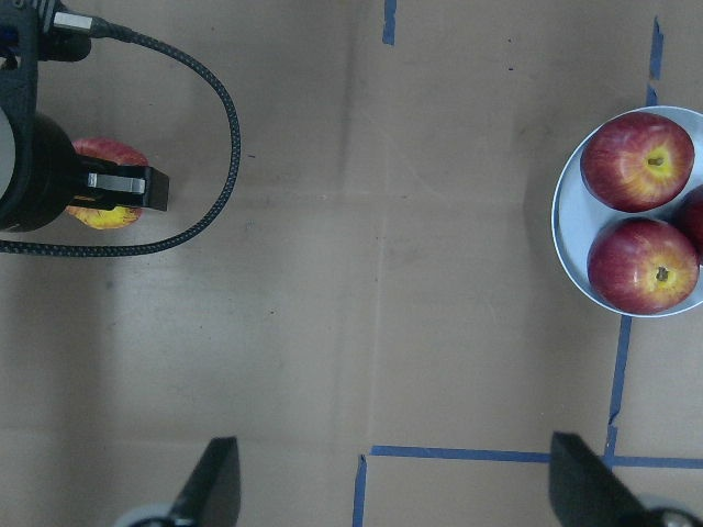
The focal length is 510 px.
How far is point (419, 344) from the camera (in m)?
0.473
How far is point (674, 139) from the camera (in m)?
0.386
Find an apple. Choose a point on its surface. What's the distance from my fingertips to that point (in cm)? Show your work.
Where the fingertips would meet: at (391, 447), depth ≈ 16.0 cm
Apple: at (638, 158), depth ≈ 38.5 cm
Forward = object depth - fingertip depth = 38.5 - 16.0 = 22.5 cm
Right of the fingertips ≈ 20.4 cm
Down from the fingertips ≈ -13.7 cm
Straight-line distance = sqrt(forward^2 + right^2 + down^2) = sqrt(22.5^2 + 20.4^2 + (-13.7)^2) = 33.3 cm
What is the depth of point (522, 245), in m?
0.463
